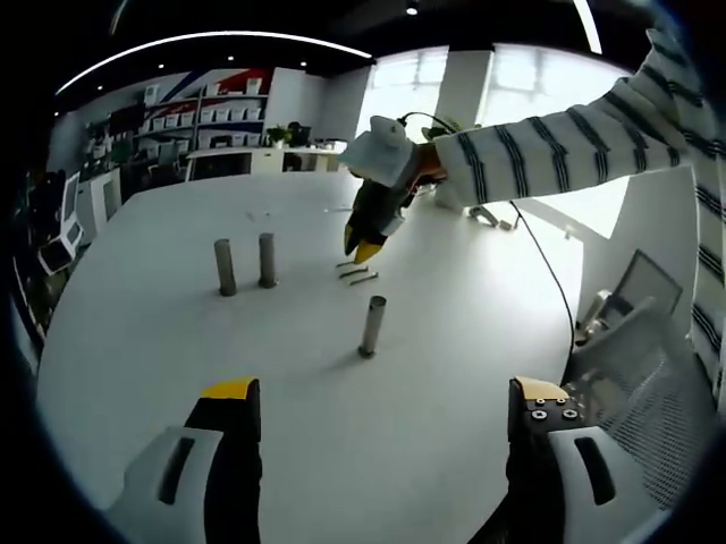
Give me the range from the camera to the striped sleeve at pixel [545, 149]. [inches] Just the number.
6.9
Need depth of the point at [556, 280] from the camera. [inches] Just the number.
19.3
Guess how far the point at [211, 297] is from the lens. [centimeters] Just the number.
23.2
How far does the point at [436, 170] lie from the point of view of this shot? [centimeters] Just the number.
25.1
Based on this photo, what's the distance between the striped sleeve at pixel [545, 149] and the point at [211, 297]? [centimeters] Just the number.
40.8
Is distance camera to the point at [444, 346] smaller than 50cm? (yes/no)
yes
